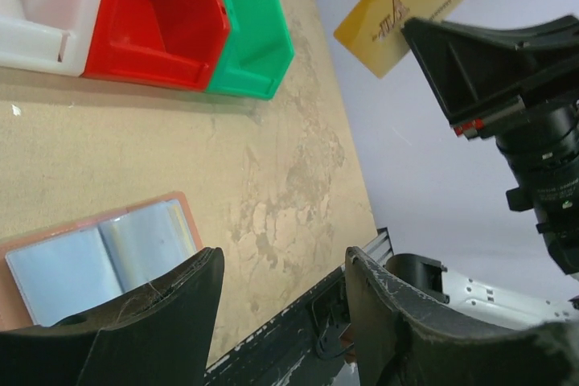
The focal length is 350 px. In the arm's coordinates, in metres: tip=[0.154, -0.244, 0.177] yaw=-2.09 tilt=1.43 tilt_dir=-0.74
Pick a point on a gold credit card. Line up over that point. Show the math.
Gold credit card: pixel (367, 32)
Going straight down, the gripper lands at: (86, 296)
Error right in the image: about 0.055 m
Error up in the image: about 0.181 m
Image right, in the arm's axes = (cos(yaw), sin(yaw)) = (cos(-2.09), sin(-2.09)) = (-0.496, -0.868)
Image up, in the arm's axes = (-sin(yaw), cos(yaw)) = (0.868, -0.496)
Move = error right * image right + error up * image up = 0.055 * (-0.496, -0.868) + 0.181 * (0.868, -0.496) = (0.130, -0.138) m
Target = tip + move = (0.154, -0.244) + (0.130, -0.138) = (0.284, -0.382) m
Length of the move = sqrt(0.130^2 + (-0.138)^2) = 0.190 m
Already lined up (within 0.02 m)? 0.190 >= 0.02, so no
